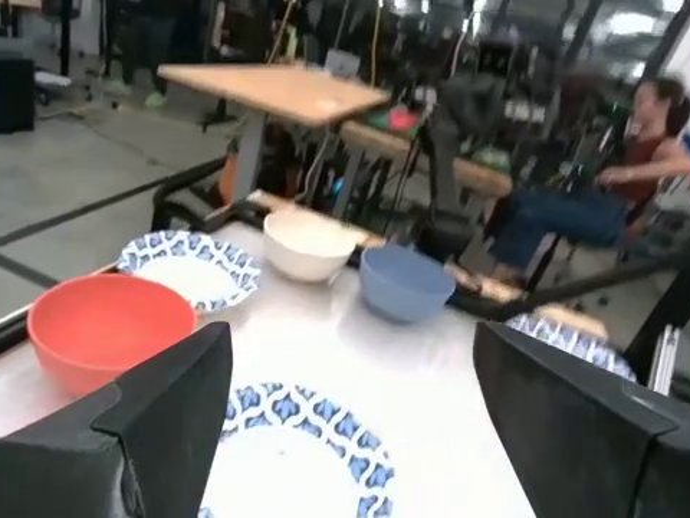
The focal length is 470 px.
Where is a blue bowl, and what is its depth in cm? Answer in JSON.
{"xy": [397, 302], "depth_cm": 69.2}
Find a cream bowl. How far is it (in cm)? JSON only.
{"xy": [301, 261], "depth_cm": 73.3}
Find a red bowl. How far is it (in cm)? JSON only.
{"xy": [109, 318], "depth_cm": 50.1}
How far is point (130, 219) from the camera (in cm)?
290.4
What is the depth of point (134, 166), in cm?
369.8
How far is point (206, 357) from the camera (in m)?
0.09
